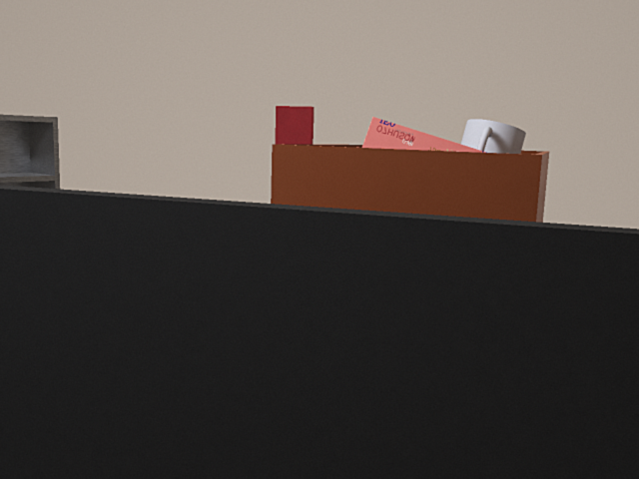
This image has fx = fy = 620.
Prompt: At what distance from the camera does the surface at <294, 171> appear, in cm? Just the number.
Response: 72.3

Prompt: the surface at <395, 139> or the surface at <519, 215> nearer to camera
Response: surface at <519, 215>

Prompt: Answer this for the image: the surface at <622, 438> closer to the camera than the surface at <499, 139>? Return a boolean.
Response: True

Prompt: How far away from the viewer does the surface at <508, 173> sit, in cm? Just the number.
Response: 63.7

Prompt: Tell me how far into the scene the surface at <366, 173> sits, measured from the camera. (in cm) Just the number.
Response: 69.2

Prompt: How far does the surface at <395, 139> sit from the surface at <499, 139>, in cm? Just the number.
Response: 16.2

